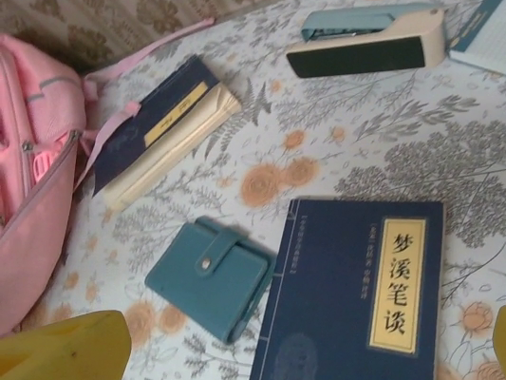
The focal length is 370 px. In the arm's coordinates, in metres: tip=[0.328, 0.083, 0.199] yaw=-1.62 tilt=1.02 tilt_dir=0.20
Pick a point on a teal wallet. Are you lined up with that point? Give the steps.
Teal wallet: at (214, 275)
Where the gripper would land, going straight down: (416, 369)
Error right in the picture ≈ -0.154 m
Error up in the picture ≈ 0.079 m
Picture right, in the arm's axes = (cos(yaw), sin(yaw)) = (cos(-1.62), sin(-1.62)) = (-0.049, -0.999)
Picture up, in the arm's axes = (-sin(yaw), cos(yaw)) = (0.999, -0.049)
Move = error right × picture right + error up × picture up = -0.154 × (-0.049, -0.999) + 0.079 × (0.999, -0.049) = (0.086, 0.150) m
Target = tip + move = (0.328, 0.083) + (0.086, 0.150) = (0.414, 0.233) m
Length of the move = √(0.086² + 0.150²) = 0.173 m
Lined up (within 0.02 m)? 0.173 ≥ 0.02, so no
